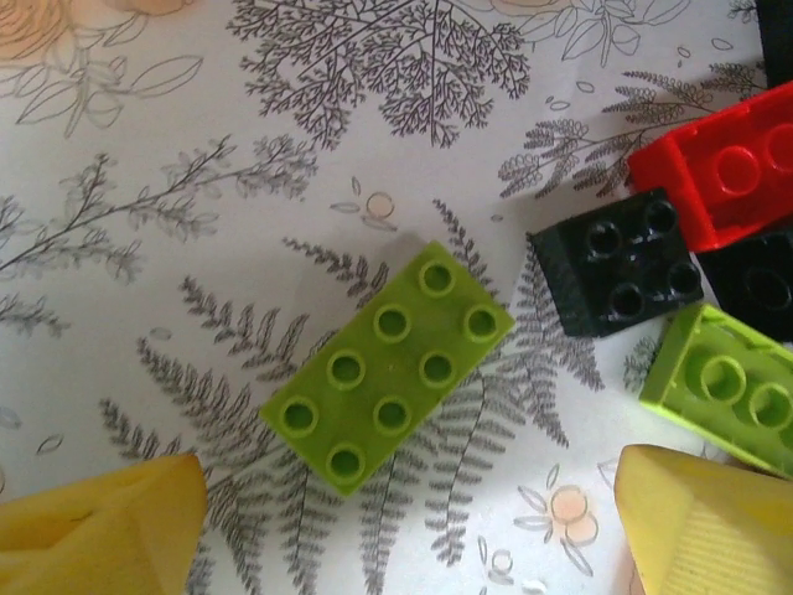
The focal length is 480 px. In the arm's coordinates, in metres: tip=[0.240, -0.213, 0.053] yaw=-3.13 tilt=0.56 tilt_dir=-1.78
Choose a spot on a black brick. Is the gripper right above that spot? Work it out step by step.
Black brick: at (620, 260)
Spot straight below the gripper: (394, 446)
Error right in the image ≈ 0.057 m
Error up in the image ≈ 0.045 m
Image right, in the arm's axes = (cos(yaw), sin(yaw)) = (cos(-3.13), sin(-3.13)) = (-1.000, -0.012)
Image up, in the arm's axes = (-sin(yaw), cos(yaw)) = (0.012, -1.000)
Move = error right * image right + error up * image up = 0.057 * (-1.000, -0.012) + 0.045 * (0.012, -1.000) = (-0.056, -0.046) m
New position = tip + move = (0.240, -0.213) + (-0.056, -0.046) = (0.184, -0.259) m
Distance to move = sqrt((-0.056)^2 + (-0.046)^2) = 0.072 m
Lined up (within 0.02 m)? 0.072 >= 0.02, so no
